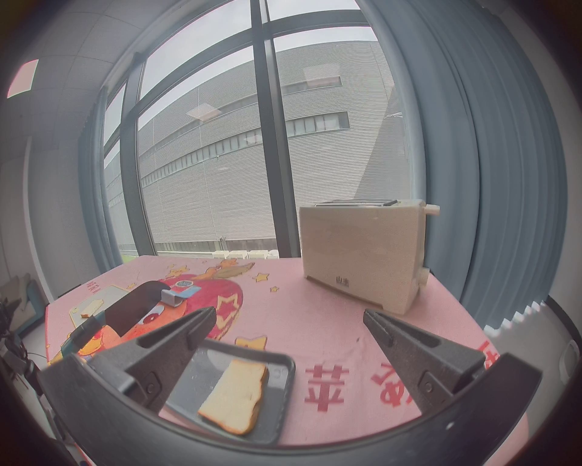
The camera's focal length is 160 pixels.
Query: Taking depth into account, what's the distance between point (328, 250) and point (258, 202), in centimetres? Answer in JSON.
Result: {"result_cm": 66.7}
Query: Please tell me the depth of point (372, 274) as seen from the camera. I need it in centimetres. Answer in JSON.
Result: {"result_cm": 22.1}
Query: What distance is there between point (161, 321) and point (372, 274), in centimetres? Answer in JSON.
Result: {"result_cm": 38.5}
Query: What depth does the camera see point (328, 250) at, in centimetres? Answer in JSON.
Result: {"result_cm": 27.6}
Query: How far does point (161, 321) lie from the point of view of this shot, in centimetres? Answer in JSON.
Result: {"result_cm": 22.8}
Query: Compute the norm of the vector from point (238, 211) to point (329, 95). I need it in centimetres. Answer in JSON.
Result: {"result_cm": 78.2}
